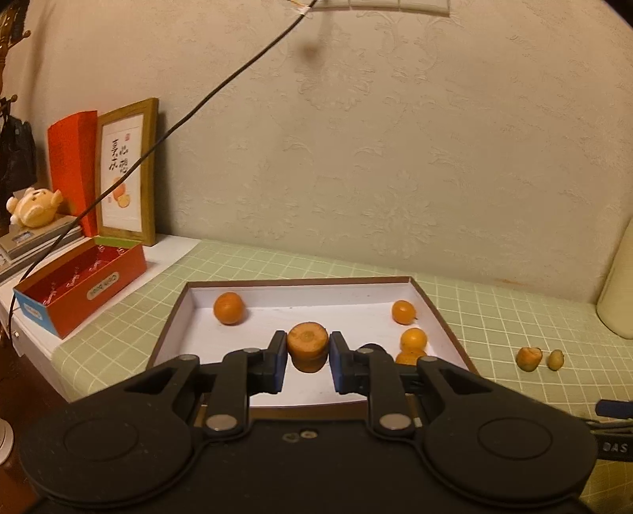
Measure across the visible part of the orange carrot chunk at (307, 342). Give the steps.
Actual span ≈ 2.6 cm
Edges: (307, 322), (307, 373)
Span in pixels = 373 - 322 = 51 px
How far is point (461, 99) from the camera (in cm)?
39.3
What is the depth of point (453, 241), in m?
0.505
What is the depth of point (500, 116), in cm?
38.0
